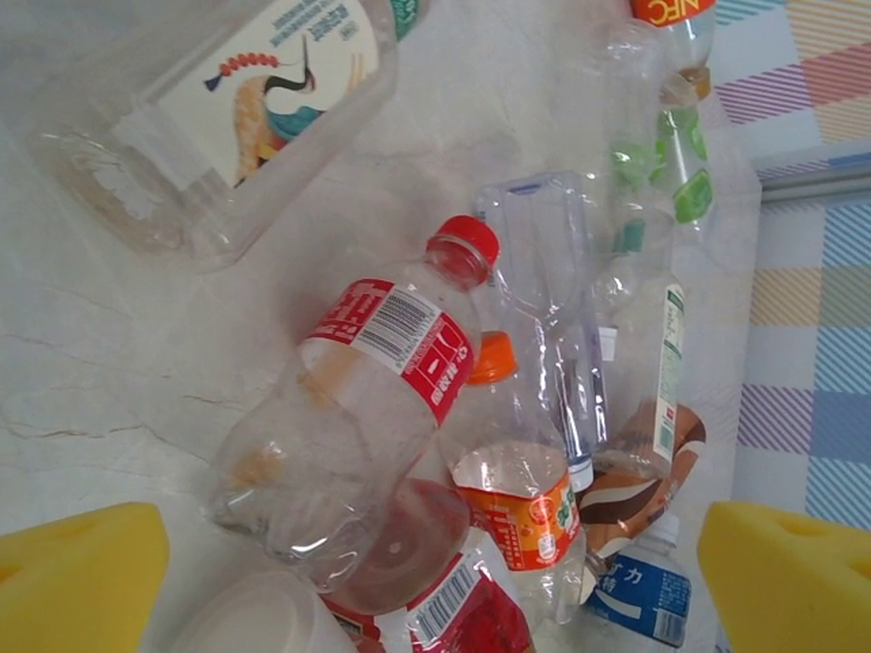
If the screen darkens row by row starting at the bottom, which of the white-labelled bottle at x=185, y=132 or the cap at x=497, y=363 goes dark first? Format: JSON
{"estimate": "the cap"}
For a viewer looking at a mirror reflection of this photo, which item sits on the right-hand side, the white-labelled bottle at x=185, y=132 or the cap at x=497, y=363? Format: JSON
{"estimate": "the white-labelled bottle"}
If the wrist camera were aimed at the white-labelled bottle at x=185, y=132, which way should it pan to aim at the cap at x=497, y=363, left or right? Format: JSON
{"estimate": "right"}
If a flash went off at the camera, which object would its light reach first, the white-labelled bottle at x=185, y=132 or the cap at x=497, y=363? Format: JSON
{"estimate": "the white-labelled bottle"}
